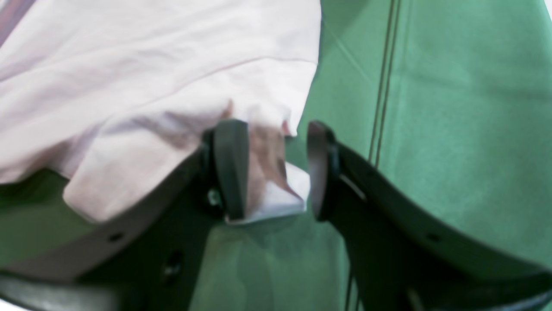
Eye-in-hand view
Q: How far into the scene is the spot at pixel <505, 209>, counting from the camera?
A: I'd say 0.181 meters.
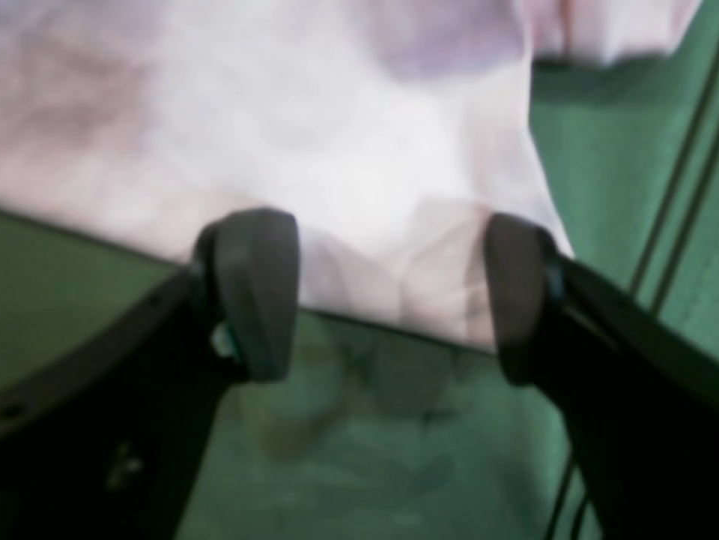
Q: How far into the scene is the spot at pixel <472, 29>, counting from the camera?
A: I'd say 0.098 meters.
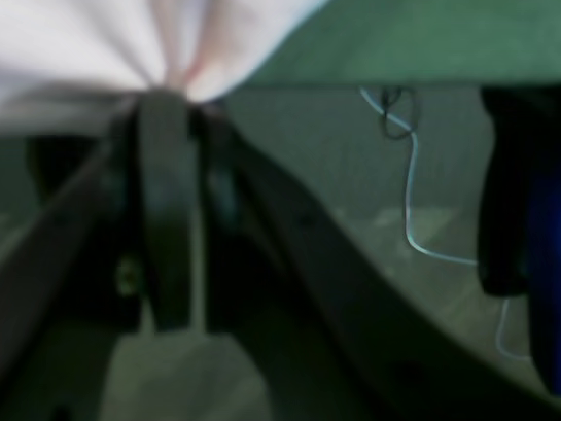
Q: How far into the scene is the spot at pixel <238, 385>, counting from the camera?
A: I'd say 1.111 meters.
